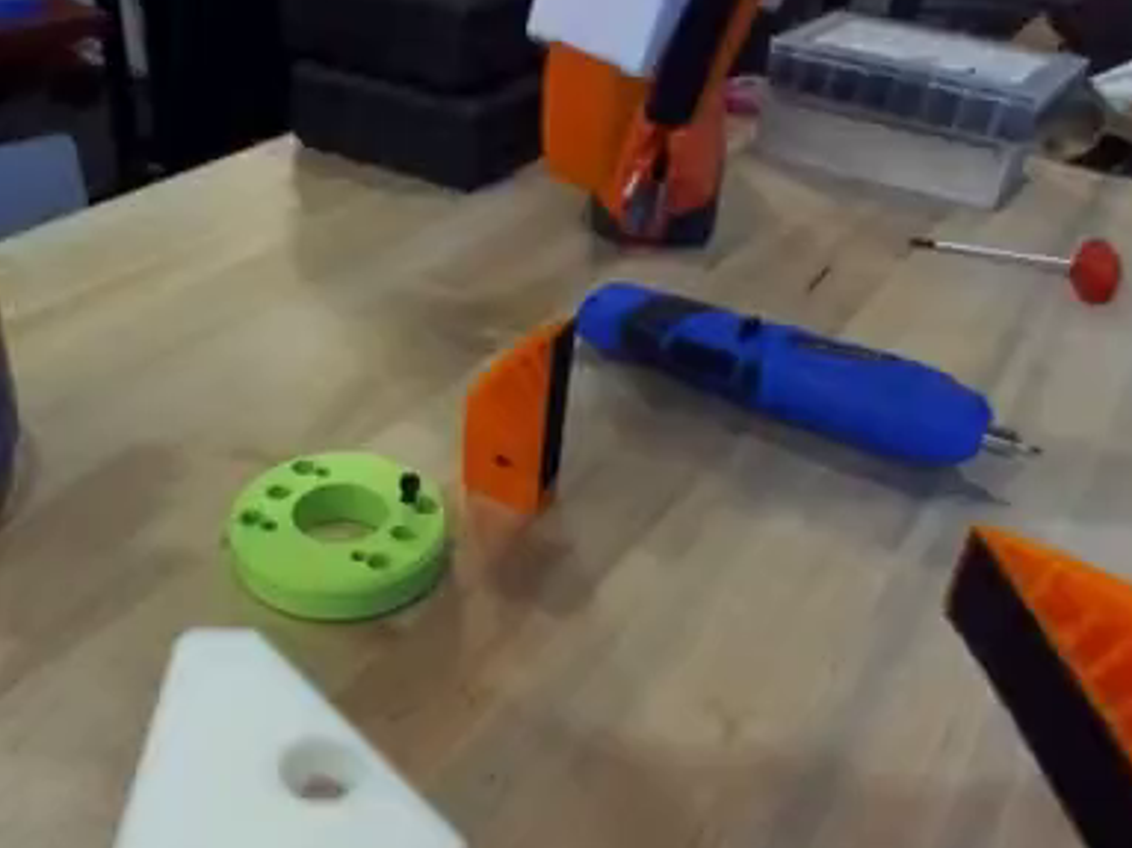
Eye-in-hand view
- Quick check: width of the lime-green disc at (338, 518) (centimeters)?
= 8
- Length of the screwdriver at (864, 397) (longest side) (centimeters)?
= 23
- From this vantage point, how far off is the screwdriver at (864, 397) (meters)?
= 0.49
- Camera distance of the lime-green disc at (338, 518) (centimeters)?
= 45
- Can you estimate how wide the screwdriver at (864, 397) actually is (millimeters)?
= 43
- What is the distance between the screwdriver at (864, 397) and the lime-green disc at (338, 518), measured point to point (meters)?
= 0.25
